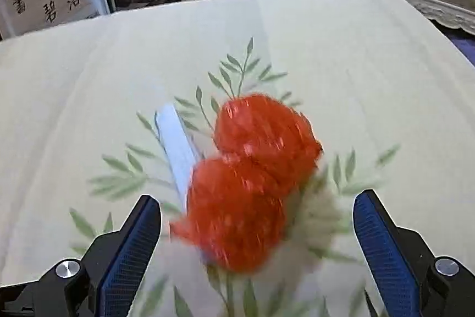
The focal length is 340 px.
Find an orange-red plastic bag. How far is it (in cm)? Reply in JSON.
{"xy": [259, 129], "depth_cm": 14.0}
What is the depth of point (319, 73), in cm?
23.8
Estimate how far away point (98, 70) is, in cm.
25.7
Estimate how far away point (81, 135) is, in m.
0.202
